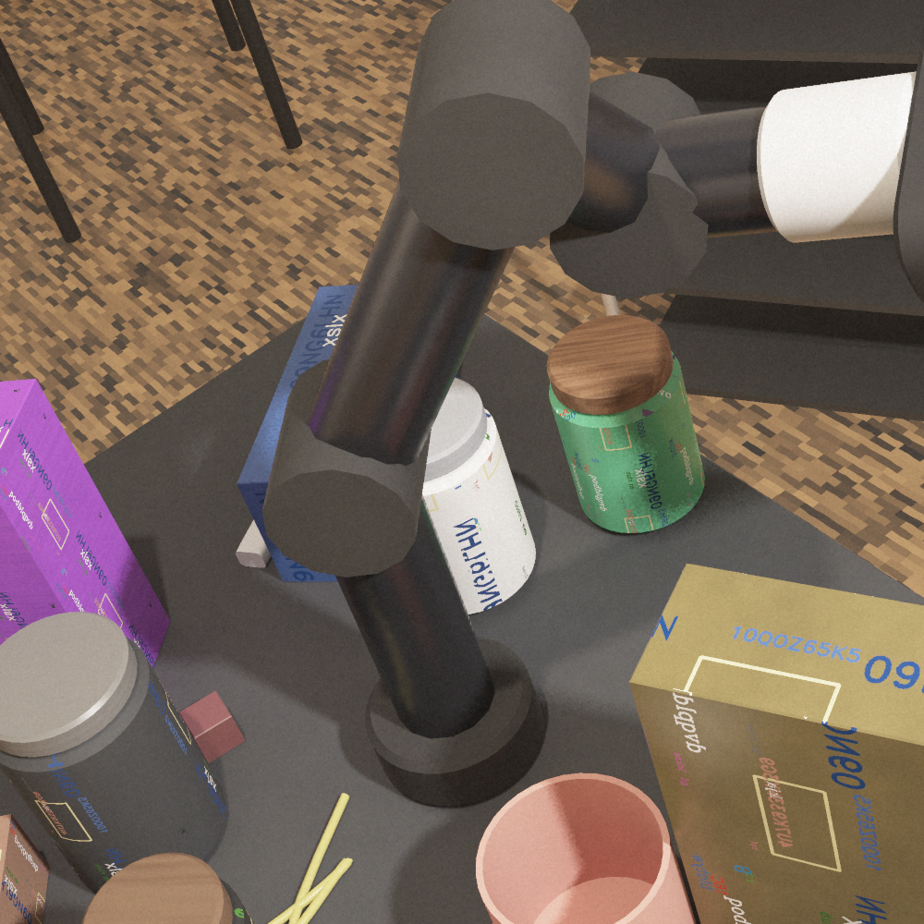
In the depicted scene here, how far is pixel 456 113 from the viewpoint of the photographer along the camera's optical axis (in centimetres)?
59.9

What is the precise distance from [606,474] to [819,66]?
119.9cm

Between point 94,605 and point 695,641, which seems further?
point 94,605

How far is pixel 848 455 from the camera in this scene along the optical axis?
2.018m

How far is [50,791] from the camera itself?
2.689ft

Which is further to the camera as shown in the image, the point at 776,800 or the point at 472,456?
the point at 472,456

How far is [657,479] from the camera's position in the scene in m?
0.946

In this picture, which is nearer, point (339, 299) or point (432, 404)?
point (432, 404)

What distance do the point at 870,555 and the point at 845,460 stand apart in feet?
0.495

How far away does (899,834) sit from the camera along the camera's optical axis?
65.0 centimetres

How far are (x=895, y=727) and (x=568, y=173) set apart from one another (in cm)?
22.3

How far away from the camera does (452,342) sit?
69.2 centimetres

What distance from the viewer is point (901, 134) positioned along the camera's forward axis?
657 mm

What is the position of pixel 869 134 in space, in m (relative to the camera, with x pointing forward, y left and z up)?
(0.662, -0.153, 0.123)

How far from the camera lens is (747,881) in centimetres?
72.4

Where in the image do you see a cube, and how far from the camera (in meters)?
(212, 726), 0.925 meters

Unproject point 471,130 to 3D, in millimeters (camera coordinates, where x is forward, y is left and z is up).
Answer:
(603, -3, 113)

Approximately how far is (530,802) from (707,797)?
10.7 centimetres
